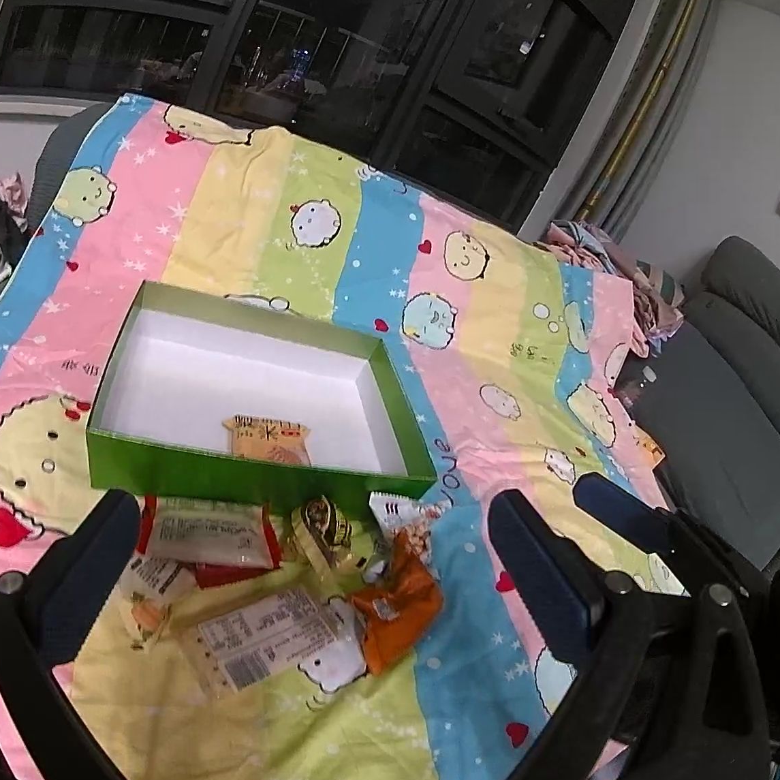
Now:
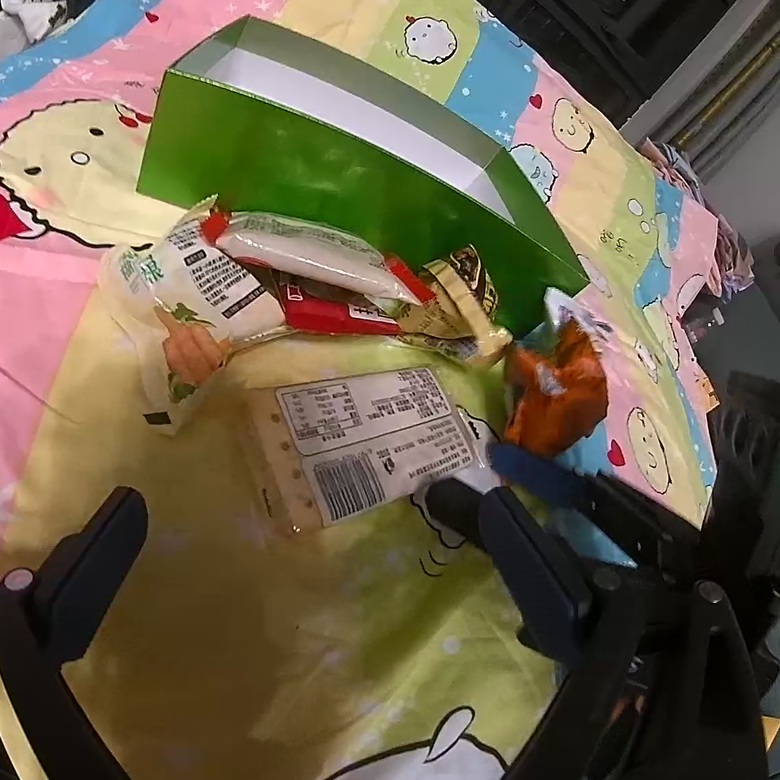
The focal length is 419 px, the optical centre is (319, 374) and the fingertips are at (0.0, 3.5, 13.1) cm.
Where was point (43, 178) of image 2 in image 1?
[29, 490]
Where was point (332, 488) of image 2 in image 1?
[236, 673]
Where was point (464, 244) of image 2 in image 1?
[319, 495]
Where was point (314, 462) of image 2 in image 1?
[224, 662]
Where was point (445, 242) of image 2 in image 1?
[307, 492]
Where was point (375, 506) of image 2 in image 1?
[265, 679]
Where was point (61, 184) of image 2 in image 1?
[42, 493]
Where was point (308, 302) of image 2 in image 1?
[210, 568]
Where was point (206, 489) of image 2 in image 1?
[169, 680]
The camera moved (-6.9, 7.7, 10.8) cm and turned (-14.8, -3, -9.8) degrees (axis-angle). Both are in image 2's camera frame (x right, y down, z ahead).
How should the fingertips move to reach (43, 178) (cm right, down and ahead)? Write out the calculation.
Match in image 1: (29, 490)
Lens distortion: too large to triangulate
Estimated depth ~ 15.3 cm
Right of the camera ~ -13.3 cm
Down from the camera ~ -9.4 cm
From the fingertips = (right, down, depth) - fingertips = (-13.3, -9.4, 15.3) - (0.0, 3.5, 13.1) = (-13.3, -12.9, 2.2) cm
Between the fingers? no
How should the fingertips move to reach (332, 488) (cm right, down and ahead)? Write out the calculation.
Match in image 1: (236, 673)
Lens distortion: too large to triangulate
Estimated depth ~ 14.0 cm
Right of the camera = (x - centre x) * depth / focal length = (332 - 319) * 14.0 / 419 = 0.4 cm
Down from the camera = (y - centre y) * depth / focal length = (488 - 374) * 14.0 / 419 = 3.8 cm
From the fingertips = (right, down, depth) - fingertips = (0.4, 3.8, 14.0) - (0.0, 3.5, 13.1) = (0.4, 0.3, 0.9) cm
Between the fingers? maybe
